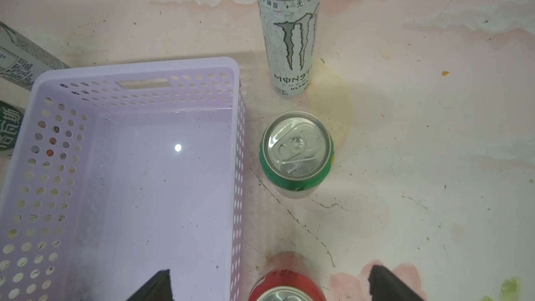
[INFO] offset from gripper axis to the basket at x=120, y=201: Left 8.2 inches, down 3.7 inches
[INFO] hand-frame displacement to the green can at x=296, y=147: Right 0.8 inches, up 0.7 inches, forward 3.8 inches
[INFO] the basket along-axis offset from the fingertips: 7.0 inches
